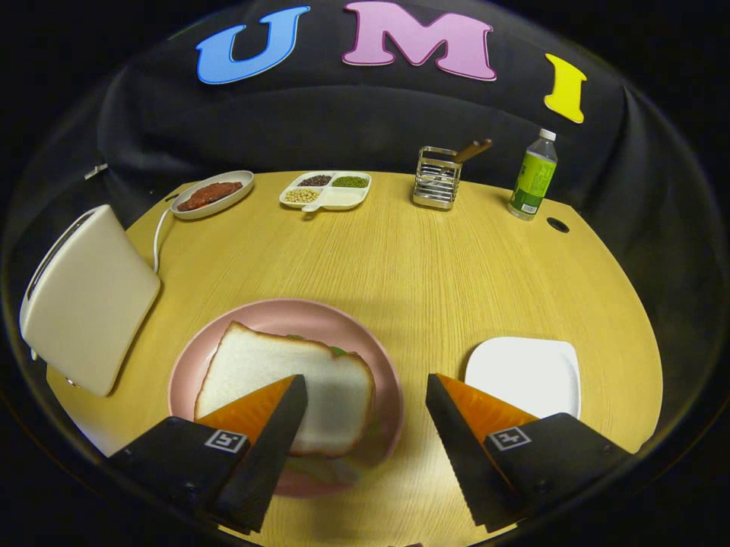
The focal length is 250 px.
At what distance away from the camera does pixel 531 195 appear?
356 mm

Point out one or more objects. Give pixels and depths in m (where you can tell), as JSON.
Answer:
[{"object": "leafy greens", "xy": [337, 350]}, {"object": "pink plate", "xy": [303, 315], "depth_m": 0.234}, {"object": "green-labelled bottle", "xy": [533, 176], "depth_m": 0.330}, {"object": "wire utensil holder", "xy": [437, 178]}, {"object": "white toaster", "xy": [90, 296]}, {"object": "white square tray", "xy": [523, 376], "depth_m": 0.187}]

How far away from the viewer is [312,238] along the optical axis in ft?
1.16

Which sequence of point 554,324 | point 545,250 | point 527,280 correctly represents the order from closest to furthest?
point 554,324 → point 527,280 → point 545,250

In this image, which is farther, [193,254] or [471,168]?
[471,168]

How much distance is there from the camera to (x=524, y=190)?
362 mm

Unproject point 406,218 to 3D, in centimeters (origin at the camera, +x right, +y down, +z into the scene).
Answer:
(6.6, -10.2, 38.9)

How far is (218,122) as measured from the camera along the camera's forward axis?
1.531ft

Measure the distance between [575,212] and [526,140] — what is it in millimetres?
244

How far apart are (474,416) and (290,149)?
68.3 centimetres

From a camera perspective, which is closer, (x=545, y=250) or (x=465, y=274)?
(x=465, y=274)

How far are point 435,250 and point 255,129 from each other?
1.882 ft

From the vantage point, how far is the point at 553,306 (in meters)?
0.25

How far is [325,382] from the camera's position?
15.4 cm

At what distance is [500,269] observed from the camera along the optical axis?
0.992 ft

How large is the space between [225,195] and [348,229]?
32.9 cm

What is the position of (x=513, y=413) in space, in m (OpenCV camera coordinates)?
(0.068, 0.073, 0.082)

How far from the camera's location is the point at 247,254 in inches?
13.04
